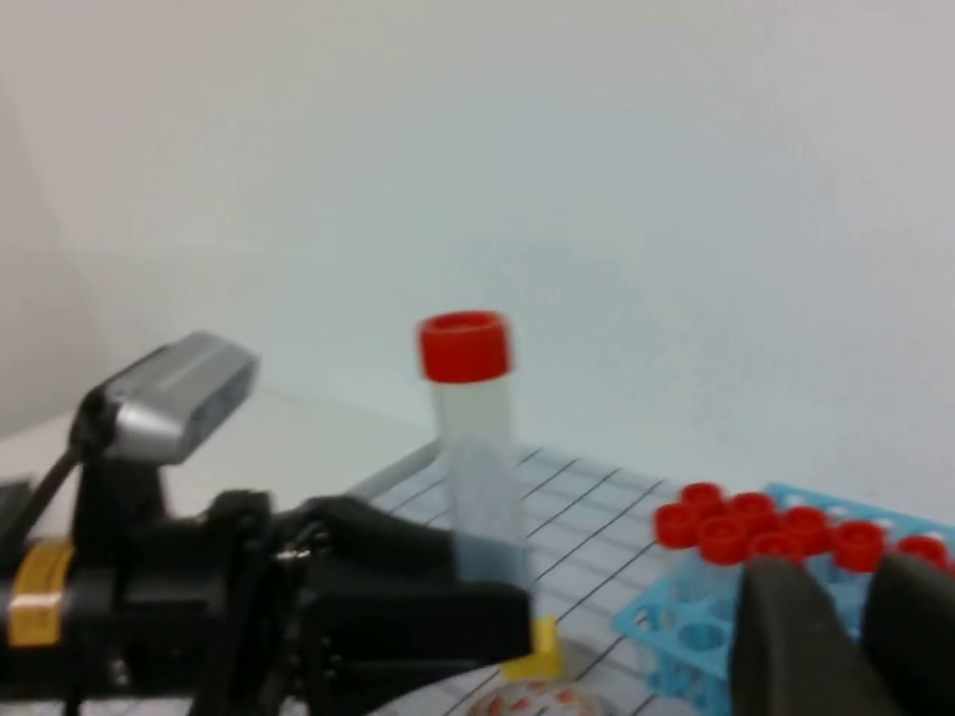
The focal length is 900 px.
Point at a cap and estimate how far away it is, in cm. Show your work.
Pixel: (721, 536)
Edges: (722, 516), (722, 564)
Size in the image = 564 - 516 = 48 px
Real size ≈ 3.0 cm
Depth = focal length · real size / size in the image = 900 · 3.0 / 48 = 56.2 cm
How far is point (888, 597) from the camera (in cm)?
10.7
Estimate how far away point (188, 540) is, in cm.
30.7
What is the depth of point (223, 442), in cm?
101.1
